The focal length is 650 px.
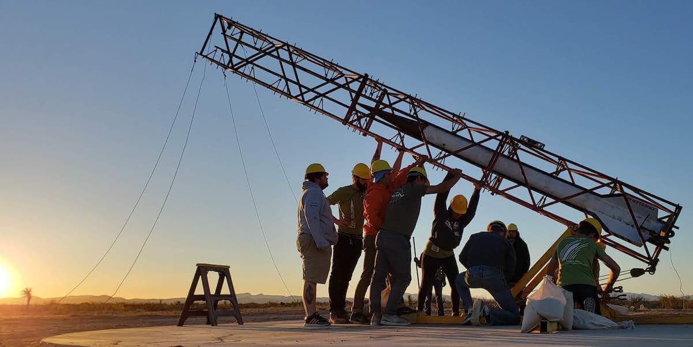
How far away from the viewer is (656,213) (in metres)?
14.1

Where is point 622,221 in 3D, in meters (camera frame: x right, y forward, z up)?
(6.03, 14.19, -1.04)

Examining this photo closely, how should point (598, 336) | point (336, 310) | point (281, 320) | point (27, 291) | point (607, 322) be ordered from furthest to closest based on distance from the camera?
point (27, 291)
point (281, 320)
point (336, 310)
point (607, 322)
point (598, 336)

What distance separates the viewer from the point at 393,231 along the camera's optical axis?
880 centimetres

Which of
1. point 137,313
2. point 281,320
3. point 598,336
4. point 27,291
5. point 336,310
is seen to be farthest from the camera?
point 27,291

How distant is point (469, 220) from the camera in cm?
1021

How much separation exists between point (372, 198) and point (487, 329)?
103 inches

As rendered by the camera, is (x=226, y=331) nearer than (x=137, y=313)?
Yes

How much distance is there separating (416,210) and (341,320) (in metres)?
2.07

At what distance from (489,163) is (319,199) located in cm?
691

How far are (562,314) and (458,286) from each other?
2.60m

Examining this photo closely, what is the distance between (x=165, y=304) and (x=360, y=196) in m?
23.1

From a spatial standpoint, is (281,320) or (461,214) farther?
(281,320)

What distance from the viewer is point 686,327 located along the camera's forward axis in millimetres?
7797

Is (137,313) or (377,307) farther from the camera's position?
(137,313)

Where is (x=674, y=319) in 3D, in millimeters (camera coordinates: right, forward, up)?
(4401, 8711, -1958)

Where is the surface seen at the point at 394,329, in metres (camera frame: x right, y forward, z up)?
(0.59, 7.98, -1.91)

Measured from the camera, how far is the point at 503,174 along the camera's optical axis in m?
14.6

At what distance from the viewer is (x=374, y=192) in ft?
31.2

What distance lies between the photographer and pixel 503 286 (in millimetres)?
8930

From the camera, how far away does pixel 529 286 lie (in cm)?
1134

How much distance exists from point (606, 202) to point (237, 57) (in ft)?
31.8

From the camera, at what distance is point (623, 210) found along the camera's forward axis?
1421 cm
